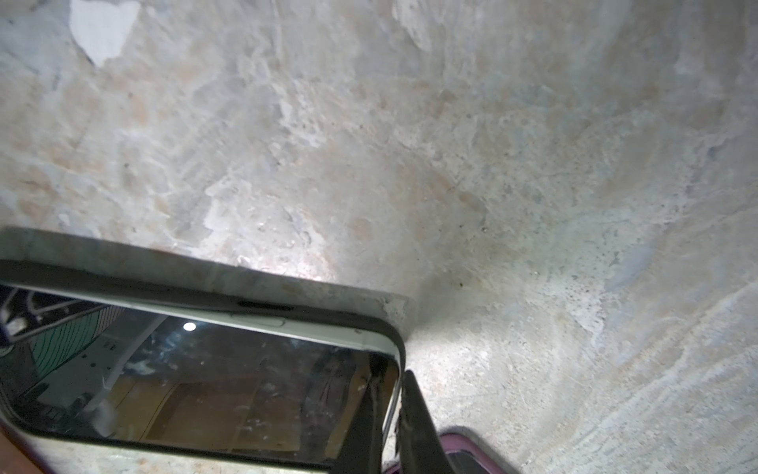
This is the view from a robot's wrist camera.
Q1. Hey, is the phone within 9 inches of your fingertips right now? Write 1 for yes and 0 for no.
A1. 1

